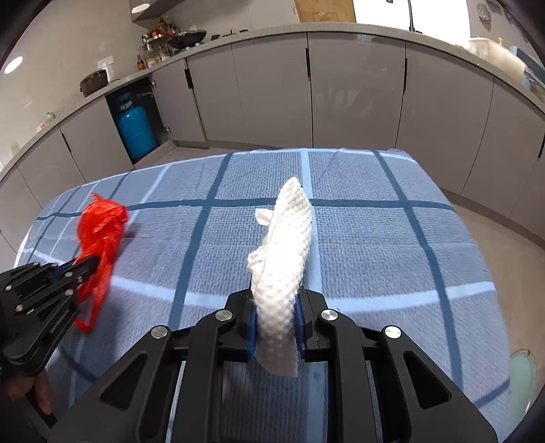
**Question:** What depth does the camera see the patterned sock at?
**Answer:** I can't answer that: there isn't a patterned sock in the photo.

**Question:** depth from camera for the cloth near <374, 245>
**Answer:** Around 16.1 centimeters

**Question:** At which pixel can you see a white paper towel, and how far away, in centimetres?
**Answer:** <284, 245>, 11.2 centimeters

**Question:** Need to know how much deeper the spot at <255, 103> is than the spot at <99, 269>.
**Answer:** Around 87.5 centimeters

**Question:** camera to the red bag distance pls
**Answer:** Around 15.4 centimeters

